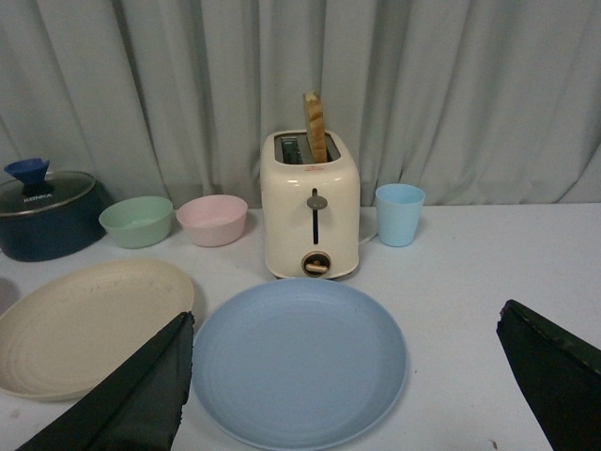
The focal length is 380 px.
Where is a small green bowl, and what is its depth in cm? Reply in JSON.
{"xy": [122, 218], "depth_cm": 65.8}
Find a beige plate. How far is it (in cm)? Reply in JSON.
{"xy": [69, 333], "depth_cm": 45.2}
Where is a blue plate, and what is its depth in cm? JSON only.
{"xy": [299, 361], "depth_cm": 40.5}
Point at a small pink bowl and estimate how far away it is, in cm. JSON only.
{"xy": [208, 210], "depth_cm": 67.1}
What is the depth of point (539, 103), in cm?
59.8
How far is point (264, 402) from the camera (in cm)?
36.3
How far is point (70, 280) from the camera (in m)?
0.52
